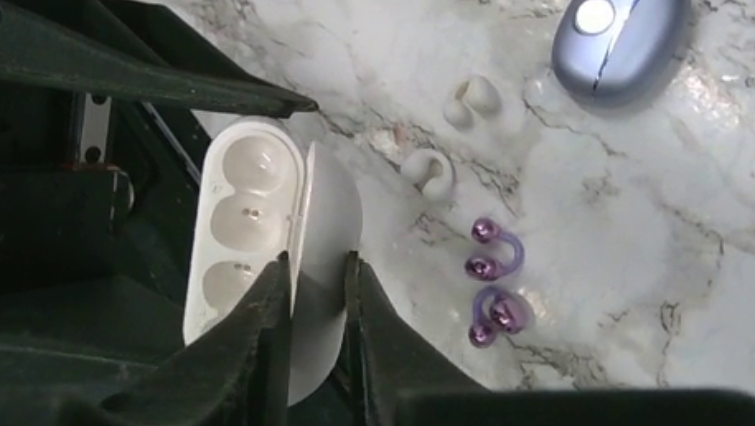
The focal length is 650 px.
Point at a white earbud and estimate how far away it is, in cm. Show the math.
Pixel: (429, 169)
Edge pixels: (411, 155), (451, 190)
Span in the image = sqrt((451 - 411)^2 + (190 - 155)^2) = 53 px
Real span: about 2.7 cm
Depth = focal length * real span / span in the image = 650 * 2.7 / 53 = 33.1 cm
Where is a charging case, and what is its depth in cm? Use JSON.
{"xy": [271, 202], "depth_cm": 15.6}
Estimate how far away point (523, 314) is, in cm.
30.4
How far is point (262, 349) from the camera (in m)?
0.093
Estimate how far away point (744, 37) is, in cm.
26.4
